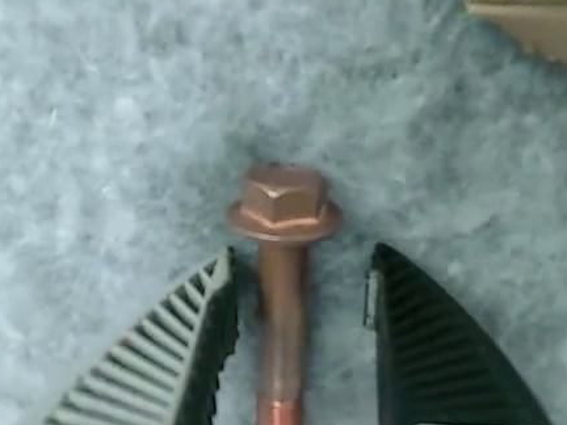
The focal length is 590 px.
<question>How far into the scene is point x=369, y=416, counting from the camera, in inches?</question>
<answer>4.9</answer>
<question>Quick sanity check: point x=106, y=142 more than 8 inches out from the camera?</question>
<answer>No.</answer>
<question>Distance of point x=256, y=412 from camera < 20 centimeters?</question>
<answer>Yes.</answer>
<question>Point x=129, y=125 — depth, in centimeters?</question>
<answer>10.3</answer>
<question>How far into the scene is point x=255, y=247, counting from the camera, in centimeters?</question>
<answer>11.3</answer>
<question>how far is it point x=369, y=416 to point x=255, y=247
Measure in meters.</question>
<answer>0.045</answer>
